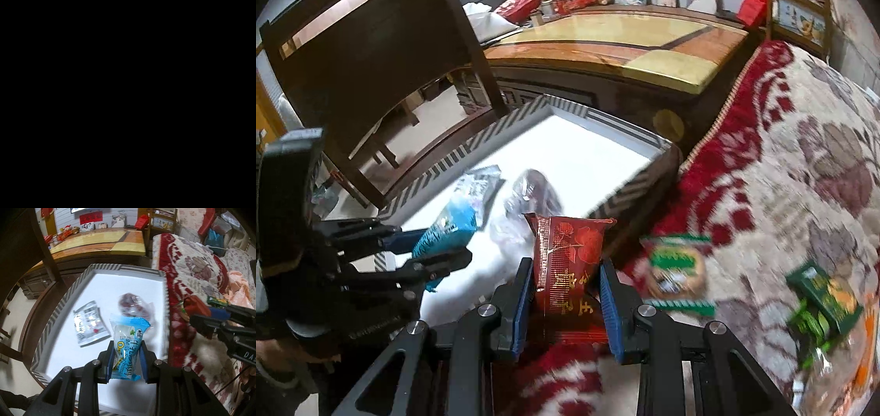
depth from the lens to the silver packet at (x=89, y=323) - 17 centimetres
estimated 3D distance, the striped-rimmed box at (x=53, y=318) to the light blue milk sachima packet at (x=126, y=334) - 17 centimetres
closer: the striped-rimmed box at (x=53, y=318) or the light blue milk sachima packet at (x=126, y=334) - The light blue milk sachima packet
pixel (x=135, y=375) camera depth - 10 centimetres
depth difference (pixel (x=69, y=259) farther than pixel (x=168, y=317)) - 27 centimetres
